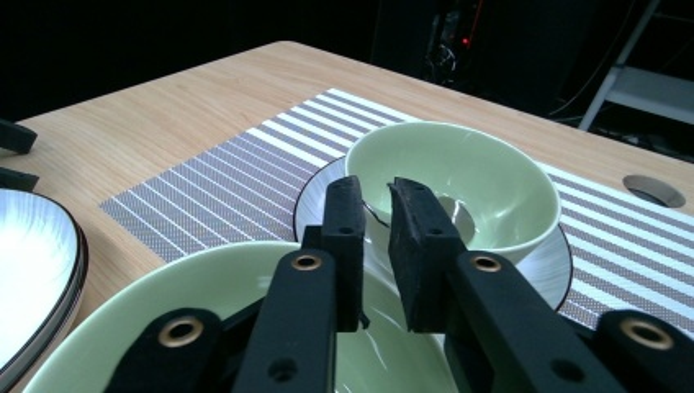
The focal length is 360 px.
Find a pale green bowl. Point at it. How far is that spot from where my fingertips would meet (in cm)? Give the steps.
Where the fingertips would meet: pixel (373, 217), depth ~ 11.2 cm
Pale green bowl: pixel (447, 156), depth ~ 25.5 cm
Forward = object depth - fingertip depth = 25.5 - 11.2 = 14.3 cm
Right of the fingertips ~ 6.4 cm
Down from the fingertips ~ -3.5 cm
Straight-line distance = sqrt(forward**2 + right**2 + down**2) = sqrt(14.3**2 + 6.4**2 + (-3.5)**2) = 16.1 cm
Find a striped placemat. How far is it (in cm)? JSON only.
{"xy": [220, 200], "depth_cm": 28.9}
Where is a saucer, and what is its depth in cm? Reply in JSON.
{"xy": [545, 267], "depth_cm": 22.2}
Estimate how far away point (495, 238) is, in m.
0.225
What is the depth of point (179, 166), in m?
0.322
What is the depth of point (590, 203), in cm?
31.0
